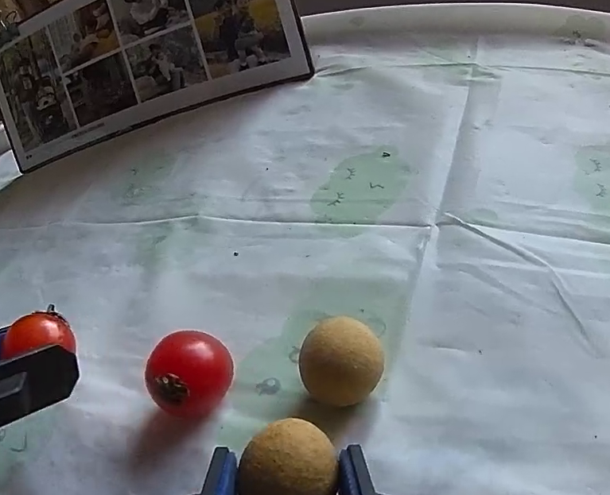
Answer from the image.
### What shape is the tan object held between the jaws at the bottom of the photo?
It is round, like a ball.

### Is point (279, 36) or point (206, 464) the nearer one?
Point (206, 464)

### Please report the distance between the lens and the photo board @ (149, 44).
375 mm

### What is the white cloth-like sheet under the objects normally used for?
It is normally used to cover and protect a table.

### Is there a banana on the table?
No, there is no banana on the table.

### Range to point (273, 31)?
366 mm

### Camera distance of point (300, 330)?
171 mm

